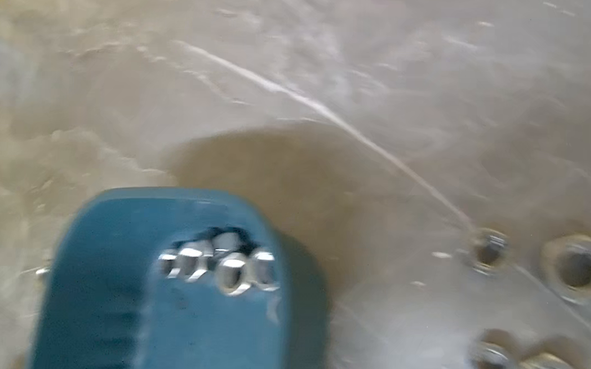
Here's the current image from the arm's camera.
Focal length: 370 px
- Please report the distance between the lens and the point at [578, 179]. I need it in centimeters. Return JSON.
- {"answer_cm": 16.2}
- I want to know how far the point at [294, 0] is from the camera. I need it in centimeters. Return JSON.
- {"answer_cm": 27.4}
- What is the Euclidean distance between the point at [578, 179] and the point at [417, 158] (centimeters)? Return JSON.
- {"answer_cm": 7.1}
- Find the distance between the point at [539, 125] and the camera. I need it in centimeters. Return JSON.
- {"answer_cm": 17.5}
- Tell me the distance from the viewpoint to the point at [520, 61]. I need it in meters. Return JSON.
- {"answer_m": 0.187}
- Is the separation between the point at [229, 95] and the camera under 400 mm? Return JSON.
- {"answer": true}
